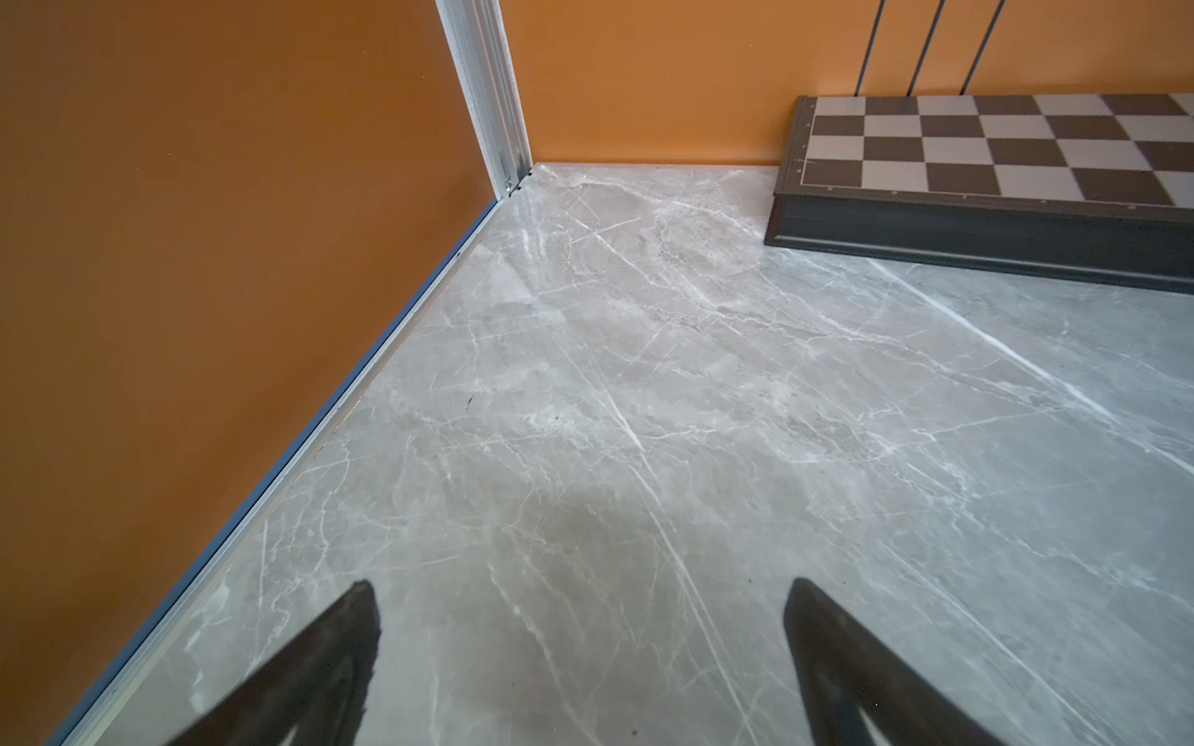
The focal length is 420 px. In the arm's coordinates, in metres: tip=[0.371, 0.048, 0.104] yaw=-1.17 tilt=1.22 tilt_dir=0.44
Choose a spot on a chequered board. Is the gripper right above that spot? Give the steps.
Chequered board: at (1071, 148)
Going straight down, the gripper lands at: (609, 681)
Gap right in the image: about 0.307 m
Gap up in the image: about 0.238 m
Image right, in the arm's axes = (cos(yaw), sin(yaw)) = (cos(-1.17), sin(-1.17)) = (0.390, -0.921)
Image up, in the arm's axes = (-sin(yaw), cos(yaw)) = (0.921, 0.390)
Move = gap right * image right + gap up * image up = 0.307 * (0.390, -0.921) + 0.238 * (0.921, 0.390) = (0.339, -0.190) m
New position = tip + move = (0.371, 0.048) + (0.339, -0.190) = (0.710, -0.142) m
Length of the move = sqrt(0.339^2 + (-0.190)^2) = 0.389 m
Lined up (within 0.02 m)? 0.389 >= 0.02, so no
